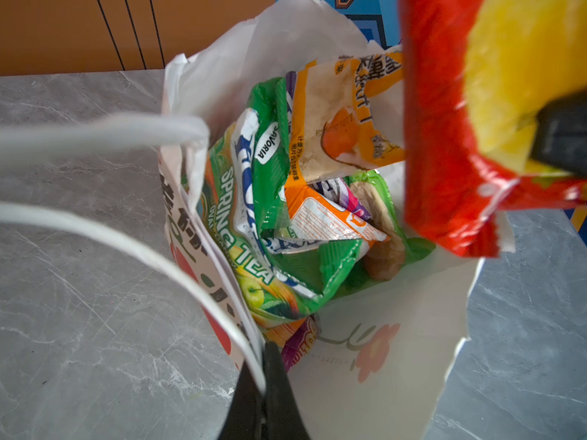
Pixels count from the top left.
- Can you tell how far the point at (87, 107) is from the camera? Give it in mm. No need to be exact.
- Measured from the camera, the point at (87, 107) is 364 mm away.
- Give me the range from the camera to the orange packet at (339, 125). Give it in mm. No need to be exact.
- The photo places the orange packet at (339, 125) at a depth of 136 mm.
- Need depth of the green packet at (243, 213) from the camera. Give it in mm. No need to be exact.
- In this image, the depth of the green packet at (243, 213) is roughly 131 mm.
